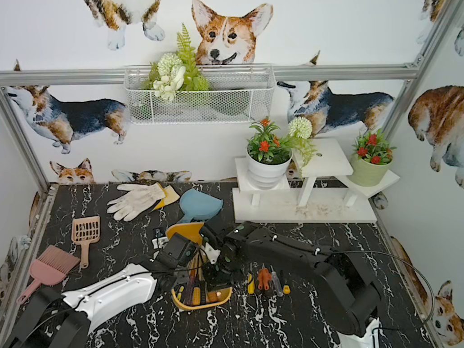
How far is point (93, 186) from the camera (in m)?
1.249
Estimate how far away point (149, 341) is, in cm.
87.4
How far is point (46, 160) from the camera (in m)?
1.195
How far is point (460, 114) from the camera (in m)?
0.842
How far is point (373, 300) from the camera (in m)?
0.558
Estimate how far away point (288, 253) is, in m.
0.606
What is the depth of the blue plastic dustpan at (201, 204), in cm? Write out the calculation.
Physical size ≈ 15.1 cm
Endpoints: (180, 204), (222, 204)
Apparent size = 222 - 180 = 42 px
Focal length ≈ 340 px
Depth = focal length · physical size / apparent size = 340 · 15.1 / 42 = 122.2 cm
